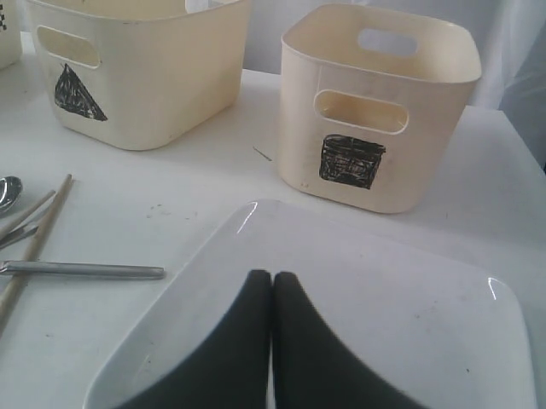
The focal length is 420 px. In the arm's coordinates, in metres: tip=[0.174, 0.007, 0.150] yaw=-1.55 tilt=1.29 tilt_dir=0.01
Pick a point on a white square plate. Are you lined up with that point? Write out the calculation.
White square plate: at (384, 324)
Where the gripper would land if lowered vertically: below the image
Error right in the image: about 0.095 m
Error up in the image: about 0.112 m
Image right, in the arm's axes = (cos(yaw), sin(yaw)) = (cos(-1.55), sin(-1.55)) = (0.021, -1.000)
Image up, in the arm's axes = (-sin(yaw), cos(yaw)) = (1.000, 0.021)
Move = error right * image right + error up * image up = 0.095 * (0.021, -1.000) + 0.112 * (1.000, 0.021) = (0.114, -0.093) m
New position = tip + move = (0.174, 0.007) + (0.114, -0.093) = (0.288, -0.086) m
Length of the move = sqrt(0.114^2 + (-0.093)^2) = 0.147 m
Lined up (within 0.02 m)? 0.147 >= 0.02, so no
